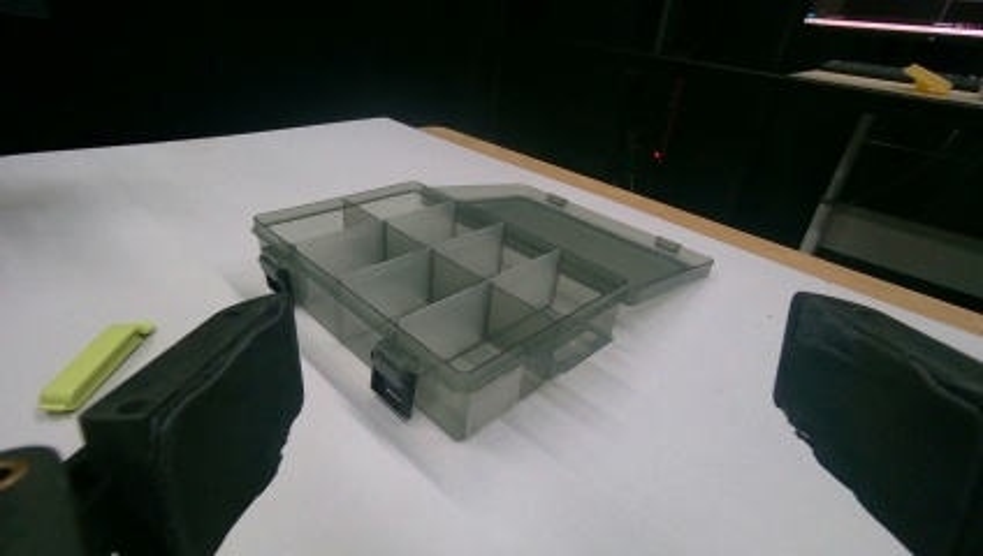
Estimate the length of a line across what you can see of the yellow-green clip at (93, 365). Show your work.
Actual size ≈ 5.5 cm
Edge pixels: (50, 409), (137, 322)
Apparent size = sqrt((137 - 50)^2 + (409 - 322)^2) = 123 px
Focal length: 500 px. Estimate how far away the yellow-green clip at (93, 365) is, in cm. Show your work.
Depth = focal length * actual size / apparent size = 500 * 5.5 / 123 = 22.4 cm
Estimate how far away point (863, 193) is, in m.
1.468
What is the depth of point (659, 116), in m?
1.787
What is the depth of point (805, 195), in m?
1.524
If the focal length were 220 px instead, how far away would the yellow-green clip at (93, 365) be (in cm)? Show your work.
Depth = focal length * actual size / apparent size = 220 * 5.5 / 123 = 9.8 cm
